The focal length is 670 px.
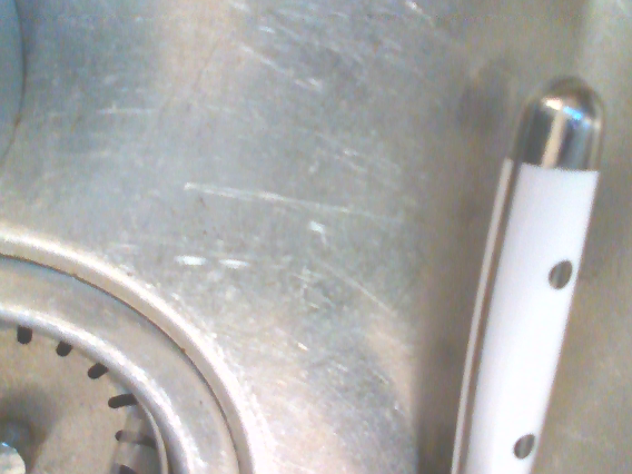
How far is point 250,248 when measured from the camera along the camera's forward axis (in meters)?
0.14

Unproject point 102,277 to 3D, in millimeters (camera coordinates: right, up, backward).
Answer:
(-42, -8, -135)

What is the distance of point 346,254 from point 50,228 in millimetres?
58

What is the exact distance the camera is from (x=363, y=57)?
0.419 ft

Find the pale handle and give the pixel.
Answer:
[540,341]

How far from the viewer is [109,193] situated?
131 mm

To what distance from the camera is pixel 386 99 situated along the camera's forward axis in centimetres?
13.0

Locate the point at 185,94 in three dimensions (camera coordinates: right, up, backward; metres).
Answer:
(-0.025, 0.027, -0.127)

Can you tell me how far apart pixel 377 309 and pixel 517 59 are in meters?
0.06

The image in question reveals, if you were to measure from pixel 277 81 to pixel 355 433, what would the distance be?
0.08 meters

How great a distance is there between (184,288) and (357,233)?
37mm

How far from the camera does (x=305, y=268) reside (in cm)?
13.9

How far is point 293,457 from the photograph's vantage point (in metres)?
0.15

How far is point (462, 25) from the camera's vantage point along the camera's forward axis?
127mm

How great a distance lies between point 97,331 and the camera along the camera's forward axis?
0.449ft
